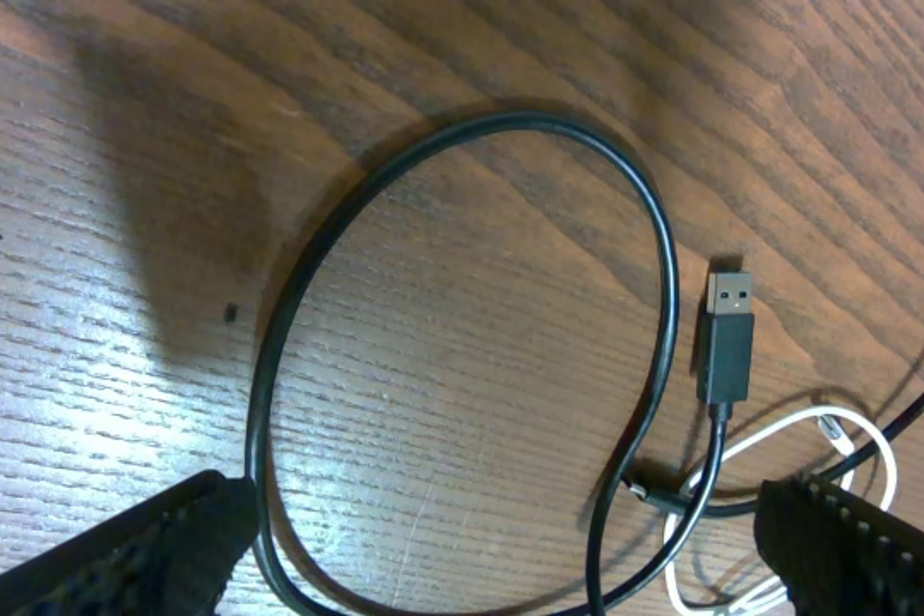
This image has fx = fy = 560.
the black USB plug at (728, 325) width (real) - 0.016 m
the black USB plug at (728, 325) overall length - 0.045 m
depth of the black USB plug at (728, 325) - 0.165 m
